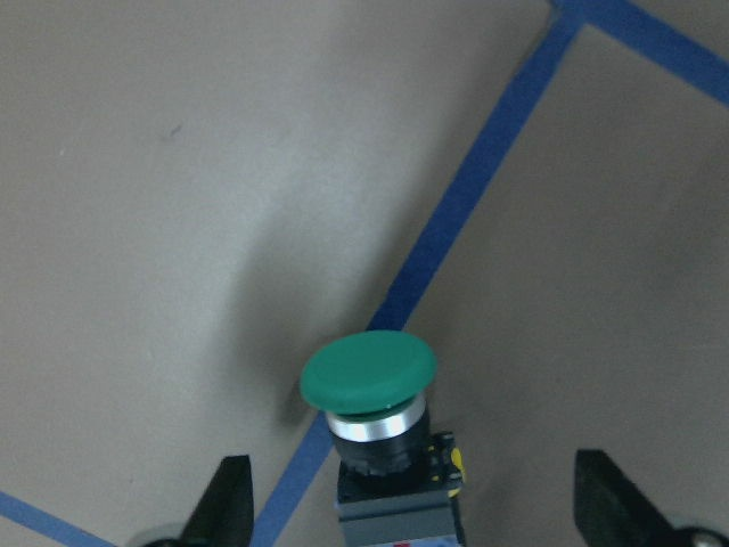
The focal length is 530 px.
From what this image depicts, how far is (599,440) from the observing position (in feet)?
0.576

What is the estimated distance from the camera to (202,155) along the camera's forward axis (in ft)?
0.517

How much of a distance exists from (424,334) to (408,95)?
0.239 feet

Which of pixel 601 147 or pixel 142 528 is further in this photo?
pixel 142 528

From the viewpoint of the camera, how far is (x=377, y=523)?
0.150 metres

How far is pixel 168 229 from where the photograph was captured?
6.44 inches

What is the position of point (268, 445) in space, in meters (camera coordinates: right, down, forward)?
(-0.034, 0.058, 0.181)

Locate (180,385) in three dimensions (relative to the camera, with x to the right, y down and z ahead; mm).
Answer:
(-63, 37, 177)

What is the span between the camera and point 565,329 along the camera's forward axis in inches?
6.55

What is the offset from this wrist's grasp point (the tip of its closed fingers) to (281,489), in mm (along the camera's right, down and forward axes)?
(-42, 17, 25)

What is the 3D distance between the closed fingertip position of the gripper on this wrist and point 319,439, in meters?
0.035

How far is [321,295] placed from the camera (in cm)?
16.7

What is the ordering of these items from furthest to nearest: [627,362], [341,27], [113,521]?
[113,521] > [627,362] > [341,27]

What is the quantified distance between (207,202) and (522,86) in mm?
98

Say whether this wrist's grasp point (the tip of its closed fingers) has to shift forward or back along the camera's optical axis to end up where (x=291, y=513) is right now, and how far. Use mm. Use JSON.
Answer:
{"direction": "forward", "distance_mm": 27}

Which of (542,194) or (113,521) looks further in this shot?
(113,521)

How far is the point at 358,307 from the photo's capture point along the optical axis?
167 millimetres

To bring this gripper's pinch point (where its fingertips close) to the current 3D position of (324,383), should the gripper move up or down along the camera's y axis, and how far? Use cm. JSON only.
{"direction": "up", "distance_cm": 2.8}

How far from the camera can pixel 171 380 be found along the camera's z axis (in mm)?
177

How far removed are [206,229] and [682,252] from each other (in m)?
0.145

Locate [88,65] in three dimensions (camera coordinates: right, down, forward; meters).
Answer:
(-0.081, -0.061, 0.152)

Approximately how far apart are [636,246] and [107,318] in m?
0.167

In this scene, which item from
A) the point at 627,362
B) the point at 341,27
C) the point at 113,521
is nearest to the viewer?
the point at 341,27

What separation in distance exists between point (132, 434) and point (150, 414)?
11 mm

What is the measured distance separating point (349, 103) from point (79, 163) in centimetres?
8.4

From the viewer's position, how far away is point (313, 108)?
15.3 cm

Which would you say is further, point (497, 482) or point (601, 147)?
point (497, 482)
